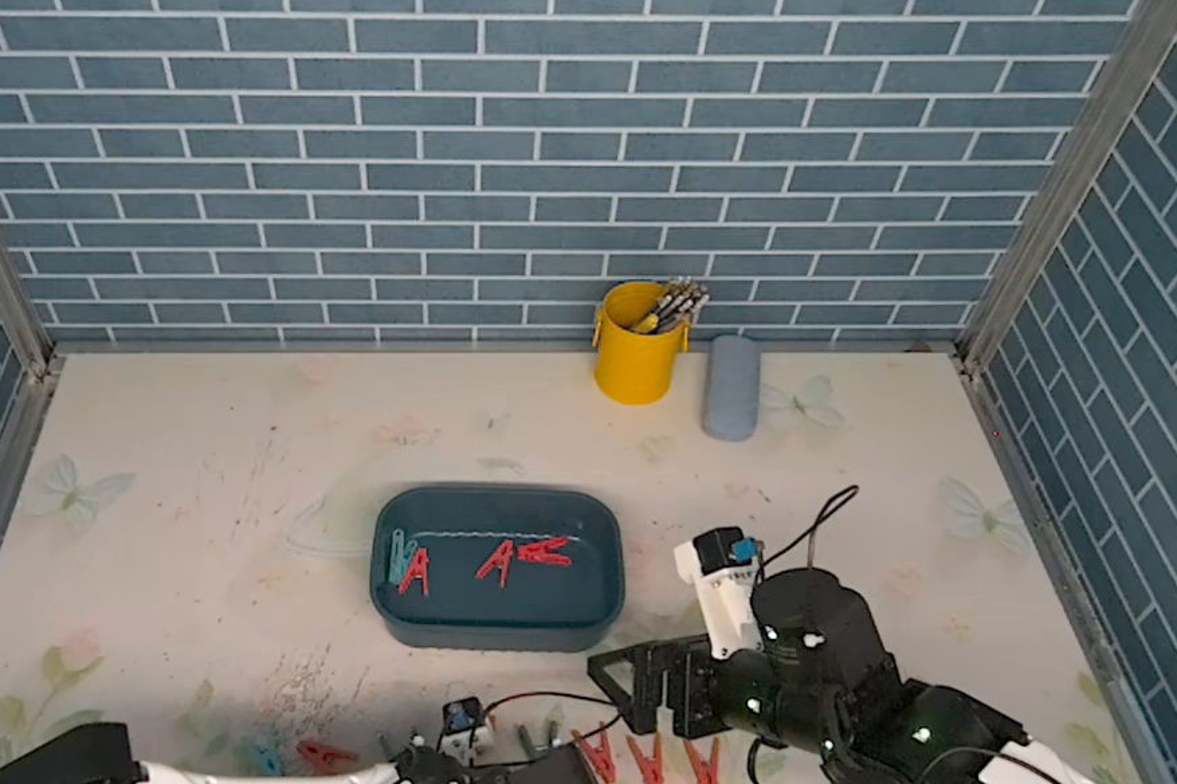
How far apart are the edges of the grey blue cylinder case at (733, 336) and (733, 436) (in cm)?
14.7
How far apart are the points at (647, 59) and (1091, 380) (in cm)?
58.3
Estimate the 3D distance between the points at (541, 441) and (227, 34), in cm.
53.6
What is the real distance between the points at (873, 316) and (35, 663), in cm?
104.0
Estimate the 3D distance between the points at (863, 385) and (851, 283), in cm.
12.6
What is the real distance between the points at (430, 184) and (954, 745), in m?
0.761
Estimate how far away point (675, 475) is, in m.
1.113
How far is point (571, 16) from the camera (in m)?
0.937
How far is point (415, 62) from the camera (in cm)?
98.0
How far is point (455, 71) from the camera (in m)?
0.985
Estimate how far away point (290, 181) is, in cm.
108.8
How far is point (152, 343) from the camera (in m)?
1.261
